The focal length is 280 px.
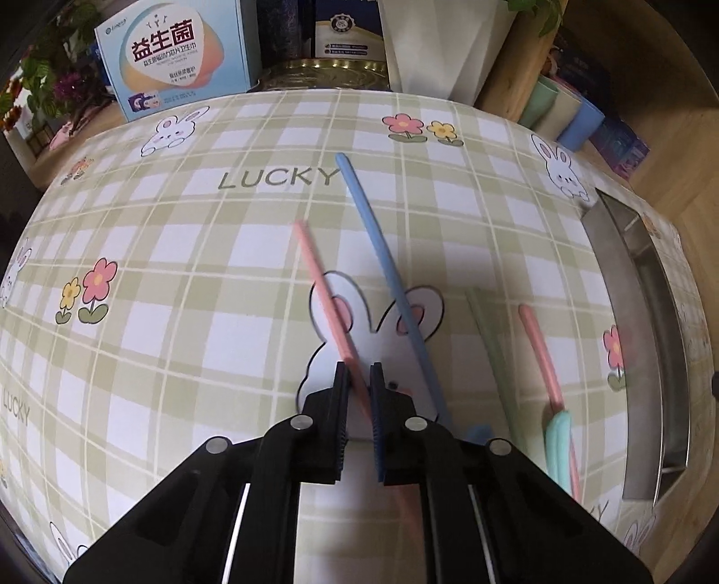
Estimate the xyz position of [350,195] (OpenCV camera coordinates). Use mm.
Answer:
(-5, -72, 183)

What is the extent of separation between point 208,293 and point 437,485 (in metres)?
0.148

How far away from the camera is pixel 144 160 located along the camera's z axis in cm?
19.9

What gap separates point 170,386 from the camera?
0.393ft

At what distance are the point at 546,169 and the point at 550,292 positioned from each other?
17.6 cm

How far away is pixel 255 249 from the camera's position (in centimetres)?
15.9

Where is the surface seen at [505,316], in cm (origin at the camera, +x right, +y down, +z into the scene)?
(9.1, 1.1, 15.3)

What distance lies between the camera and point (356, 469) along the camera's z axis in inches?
4.45

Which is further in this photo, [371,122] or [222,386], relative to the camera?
[371,122]

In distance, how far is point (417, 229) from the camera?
6.87 inches

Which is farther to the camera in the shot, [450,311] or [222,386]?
[450,311]

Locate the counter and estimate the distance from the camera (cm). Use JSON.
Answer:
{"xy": [179, 270], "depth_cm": 14.9}

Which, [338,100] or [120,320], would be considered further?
[338,100]

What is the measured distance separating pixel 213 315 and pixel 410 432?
12.0 cm

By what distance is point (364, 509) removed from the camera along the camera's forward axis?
4.10 inches

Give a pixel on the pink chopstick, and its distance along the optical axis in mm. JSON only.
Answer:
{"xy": [321, 287], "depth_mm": 151}

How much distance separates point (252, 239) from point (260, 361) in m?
0.077

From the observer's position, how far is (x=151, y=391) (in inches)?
4.60

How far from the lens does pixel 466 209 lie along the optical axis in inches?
7.39
